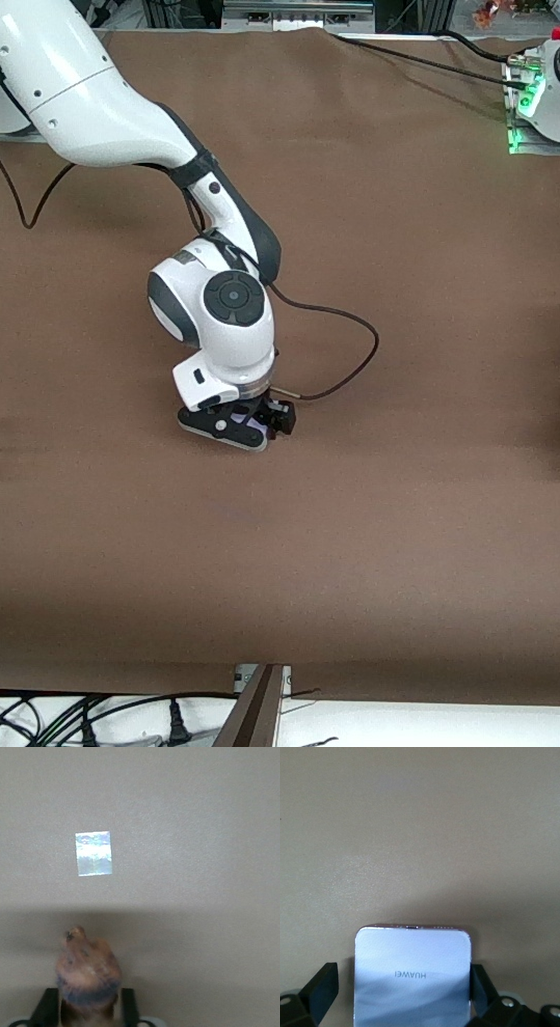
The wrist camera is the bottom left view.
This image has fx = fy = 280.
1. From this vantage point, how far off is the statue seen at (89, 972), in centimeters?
12.7 centimeters
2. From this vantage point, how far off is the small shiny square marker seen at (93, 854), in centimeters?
18.9 centimeters
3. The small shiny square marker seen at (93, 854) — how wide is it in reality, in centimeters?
2.4 centimeters
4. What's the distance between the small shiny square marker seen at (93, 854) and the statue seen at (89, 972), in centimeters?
8.9 centimeters
